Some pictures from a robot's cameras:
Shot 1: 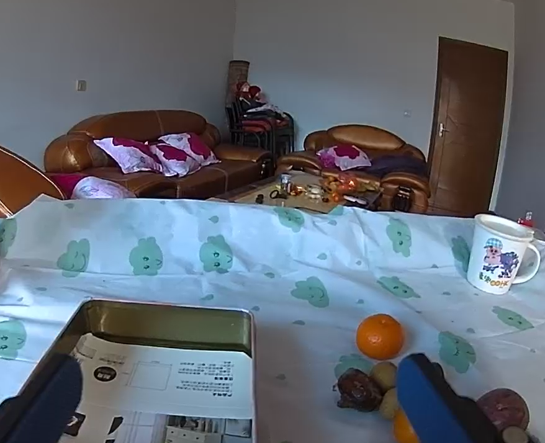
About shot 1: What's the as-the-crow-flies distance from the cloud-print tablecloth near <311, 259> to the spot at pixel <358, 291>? 0.10 metres
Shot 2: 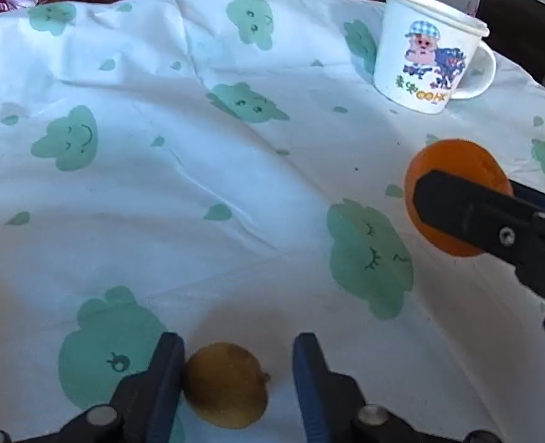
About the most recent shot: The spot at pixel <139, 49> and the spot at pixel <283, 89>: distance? 0.12 metres
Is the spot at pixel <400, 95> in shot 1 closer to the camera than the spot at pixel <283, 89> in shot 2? No
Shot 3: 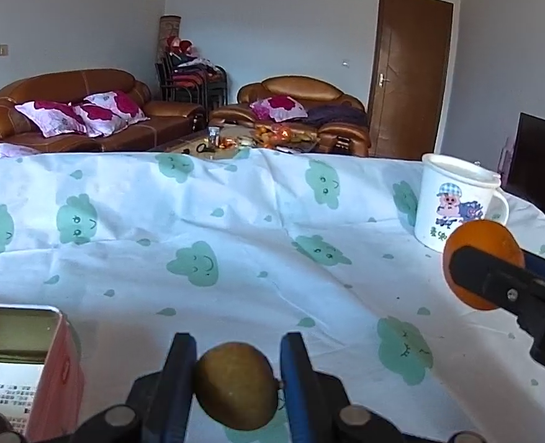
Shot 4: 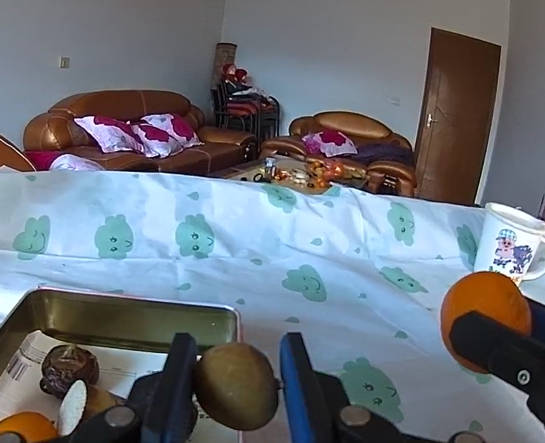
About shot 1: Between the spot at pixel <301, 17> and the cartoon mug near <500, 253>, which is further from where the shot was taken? The spot at pixel <301, 17>
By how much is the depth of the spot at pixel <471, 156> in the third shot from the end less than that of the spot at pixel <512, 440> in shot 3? 0.04 metres
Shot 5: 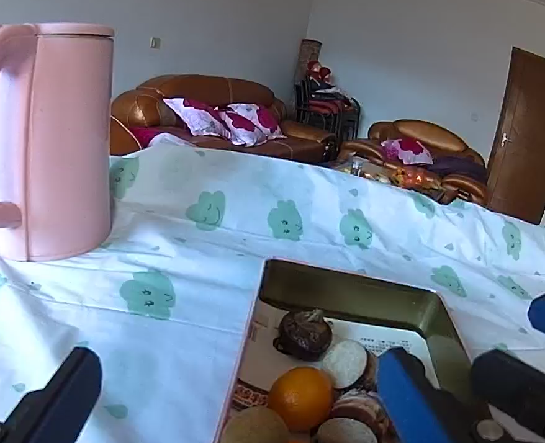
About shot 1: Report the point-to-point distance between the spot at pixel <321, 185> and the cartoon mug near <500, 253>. 2.04 metres
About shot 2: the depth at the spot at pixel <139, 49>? 0.27 metres
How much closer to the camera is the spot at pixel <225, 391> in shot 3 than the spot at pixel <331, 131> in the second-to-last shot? 3.83 metres
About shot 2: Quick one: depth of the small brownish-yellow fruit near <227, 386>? 0.10 metres
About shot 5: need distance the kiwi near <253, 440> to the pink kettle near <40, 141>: 0.28 metres
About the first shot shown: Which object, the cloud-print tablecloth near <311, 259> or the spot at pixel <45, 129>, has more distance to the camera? The spot at pixel <45, 129>
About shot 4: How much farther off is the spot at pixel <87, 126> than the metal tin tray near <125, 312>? 2.09 metres
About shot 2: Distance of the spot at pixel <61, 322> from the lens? 0.13 metres
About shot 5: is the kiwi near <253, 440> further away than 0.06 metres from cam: Yes
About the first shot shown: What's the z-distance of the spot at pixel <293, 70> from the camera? 4.55 metres
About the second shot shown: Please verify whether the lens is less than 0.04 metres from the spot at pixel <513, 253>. No
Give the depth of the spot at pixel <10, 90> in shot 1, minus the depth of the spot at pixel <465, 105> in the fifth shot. -1.87 metres
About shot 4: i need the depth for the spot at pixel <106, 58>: 2.87 metres
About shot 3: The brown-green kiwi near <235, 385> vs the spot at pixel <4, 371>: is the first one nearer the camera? Yes
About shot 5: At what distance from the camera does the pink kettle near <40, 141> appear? 0.27 metres
